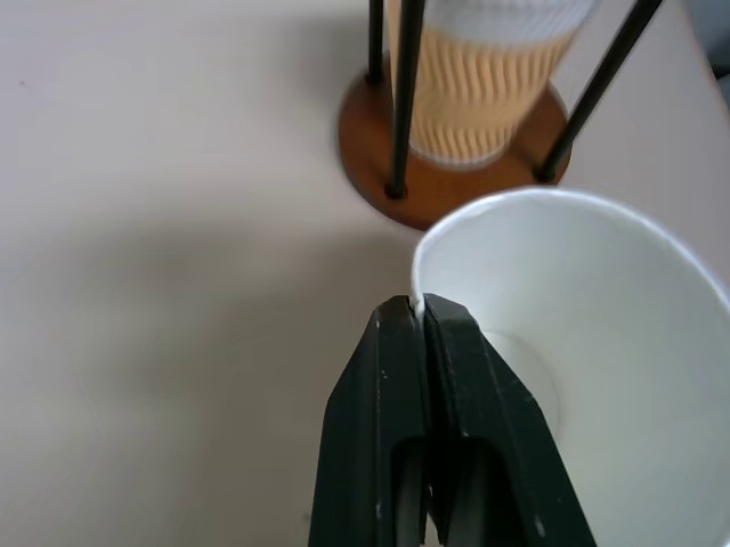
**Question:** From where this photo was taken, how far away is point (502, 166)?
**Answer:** 20.0 centimetres

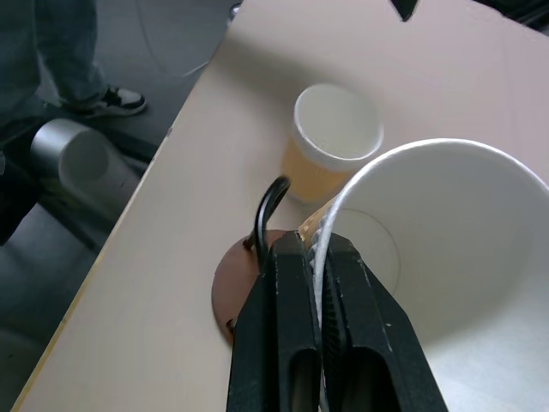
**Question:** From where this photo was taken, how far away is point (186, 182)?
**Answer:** 29.5 centimetres

